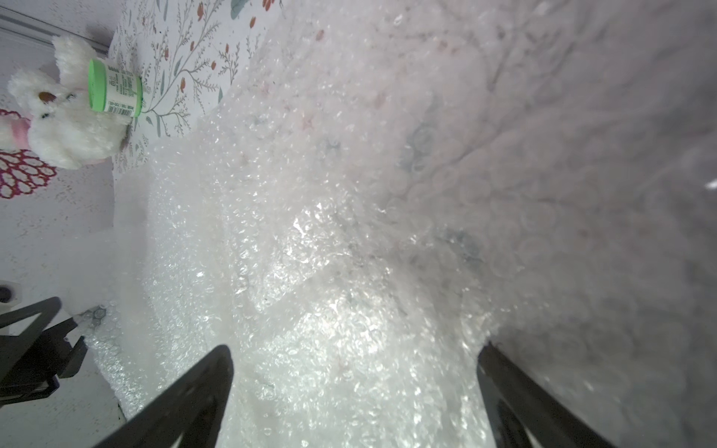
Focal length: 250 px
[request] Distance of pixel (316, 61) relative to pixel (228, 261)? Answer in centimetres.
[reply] I get 17.3 cm.
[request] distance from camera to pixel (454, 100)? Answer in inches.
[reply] I'd say 4.0 in.
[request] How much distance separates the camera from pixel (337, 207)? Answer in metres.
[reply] Somewhere near 0.143 m.
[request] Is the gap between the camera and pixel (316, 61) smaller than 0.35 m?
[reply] yep
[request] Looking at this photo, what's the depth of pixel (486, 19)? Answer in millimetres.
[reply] It's 94 mm away.
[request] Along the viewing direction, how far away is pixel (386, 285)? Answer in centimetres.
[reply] Estimated at 12.5 cm.
